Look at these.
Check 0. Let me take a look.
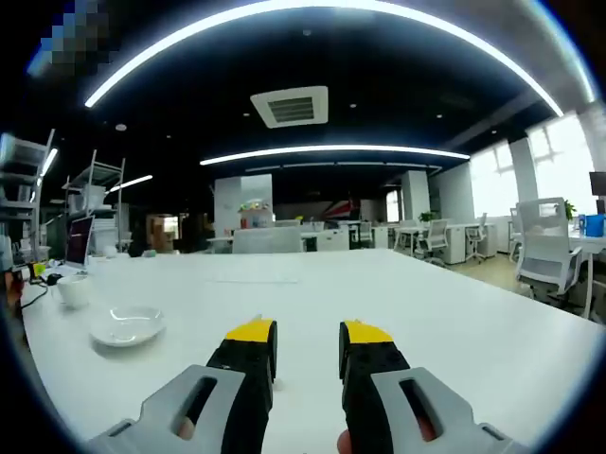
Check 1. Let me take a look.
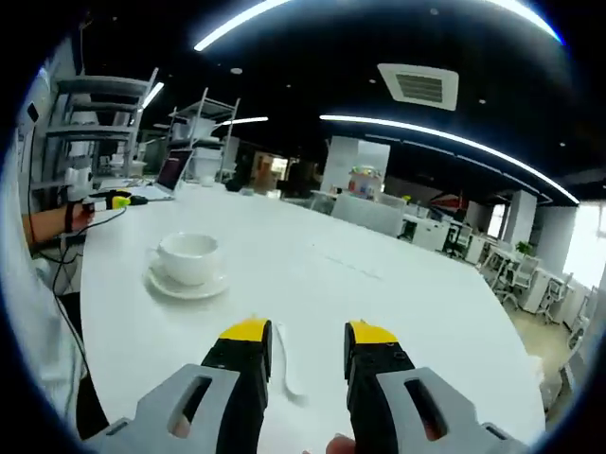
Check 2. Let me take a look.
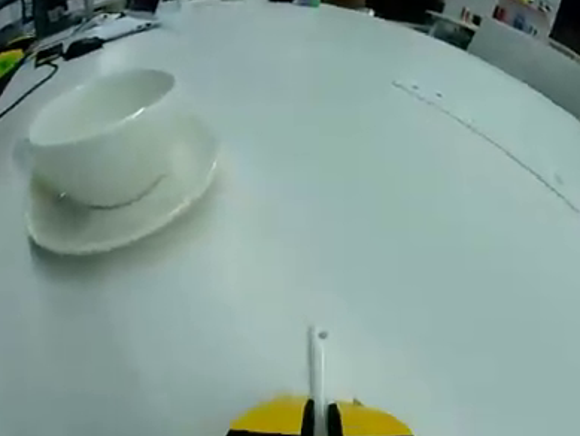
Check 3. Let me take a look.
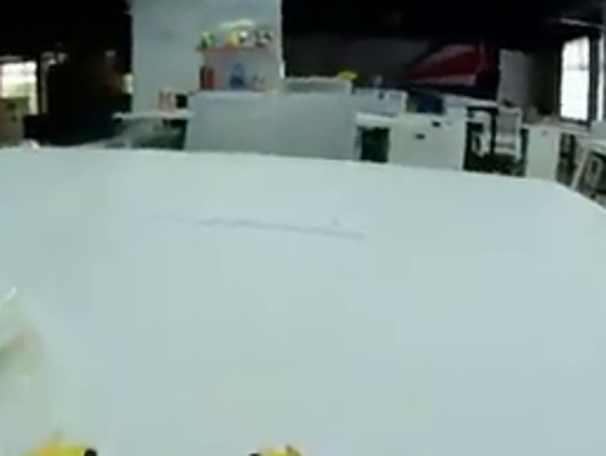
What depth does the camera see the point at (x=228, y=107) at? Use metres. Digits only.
1.29
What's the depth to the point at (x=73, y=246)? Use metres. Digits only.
0.45
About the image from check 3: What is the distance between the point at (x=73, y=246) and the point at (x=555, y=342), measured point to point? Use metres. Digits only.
0.43
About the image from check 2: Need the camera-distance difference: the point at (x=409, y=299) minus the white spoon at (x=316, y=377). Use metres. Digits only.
0.03
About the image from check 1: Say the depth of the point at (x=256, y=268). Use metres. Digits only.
0.40
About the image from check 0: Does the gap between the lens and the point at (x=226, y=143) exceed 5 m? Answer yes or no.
No
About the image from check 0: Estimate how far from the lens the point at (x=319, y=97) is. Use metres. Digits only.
2.07
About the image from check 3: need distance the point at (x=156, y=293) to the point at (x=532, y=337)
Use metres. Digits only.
0.28
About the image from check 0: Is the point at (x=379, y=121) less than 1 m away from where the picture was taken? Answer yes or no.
No
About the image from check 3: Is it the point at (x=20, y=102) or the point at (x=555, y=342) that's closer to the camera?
point at (x=555, y=342)
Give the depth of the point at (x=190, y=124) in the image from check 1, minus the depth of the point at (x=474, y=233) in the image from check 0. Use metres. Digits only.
-0.68
